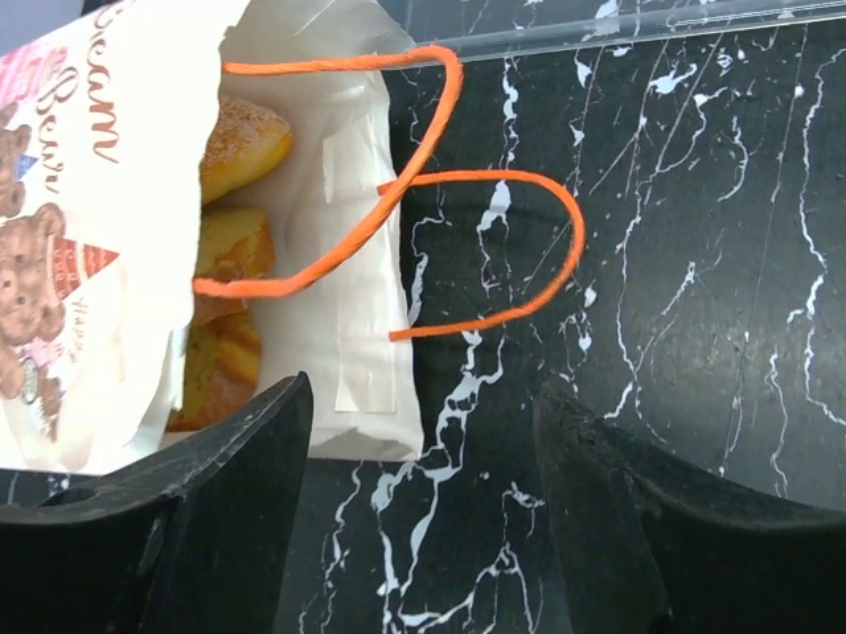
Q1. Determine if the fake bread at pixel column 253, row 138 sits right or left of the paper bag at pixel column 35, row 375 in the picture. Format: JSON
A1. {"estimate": "right"}

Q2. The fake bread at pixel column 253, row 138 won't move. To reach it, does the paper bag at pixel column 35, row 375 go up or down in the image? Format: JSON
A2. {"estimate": "up"}

